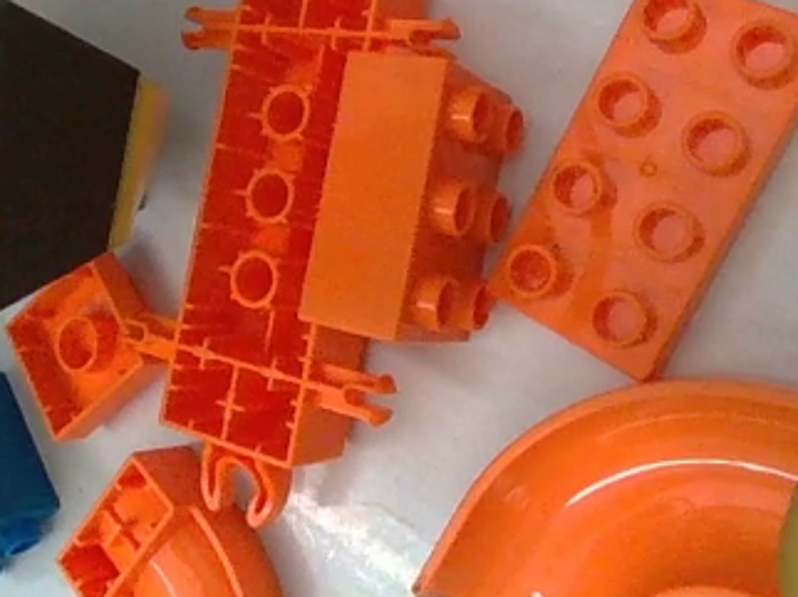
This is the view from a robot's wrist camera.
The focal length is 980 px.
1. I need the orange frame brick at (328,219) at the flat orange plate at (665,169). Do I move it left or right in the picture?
right
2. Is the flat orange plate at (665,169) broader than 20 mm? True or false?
true
